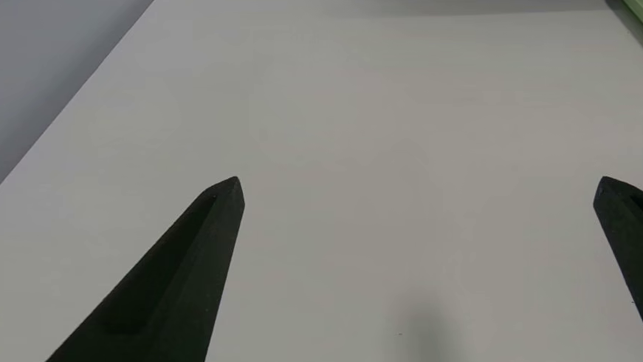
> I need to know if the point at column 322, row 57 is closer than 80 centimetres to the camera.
yes
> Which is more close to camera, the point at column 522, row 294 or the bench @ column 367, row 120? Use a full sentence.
Comparing the point at column 522, row 294 and the bench @ column 367, row 120, the smaller distance from the camera belongs to the point at column 522, row 294.
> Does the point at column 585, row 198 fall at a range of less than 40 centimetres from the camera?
yes
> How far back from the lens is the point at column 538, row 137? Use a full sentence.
The camera sees the point at column 538, row 137 at a depth of 26.9 centimetres.
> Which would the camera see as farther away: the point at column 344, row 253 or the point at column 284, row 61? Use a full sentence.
Between the point at column 284, row 61 and the point at column 344, row 253, the one that lies farther from the camera is the point at column 284, row 61.
